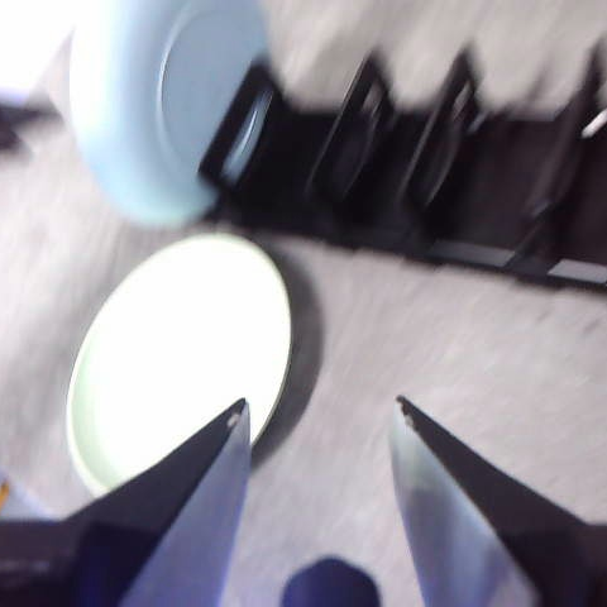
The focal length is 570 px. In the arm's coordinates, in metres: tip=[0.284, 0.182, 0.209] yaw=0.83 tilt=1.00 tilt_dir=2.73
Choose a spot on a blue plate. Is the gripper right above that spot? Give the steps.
Blue plate: pixel (158, 66)
Going straight down, the gripper lands at: (496, 542)
Error right in the image ≈ -0.136 m
Error up in the image ≈ 0.262 m
Image right, in the arm's axes = (cos(yaw), sin(yaw)) = (cos(0.83), sin(0.83)) = (0.675, 0.738)
Image up, in the arm's axes = (-sin(yaw), cos(yaw)) = (-0.738, 0.675)
Move = error right × image right + error up × image up = -0.136 × (0.675, 0.738) + 0.262 × (-0.738, 0.675) = (-0.285, 0.076) m
Target = tip + move = (0.284, 0.182) + (-0.285, 0.076) = (-0.001, 0.258) m
Distance to move = √((-0.285)² + 0.076²) = 0.295 m
Lined up (within 0.02 m)? 0.295 ≥ 0.02, so no
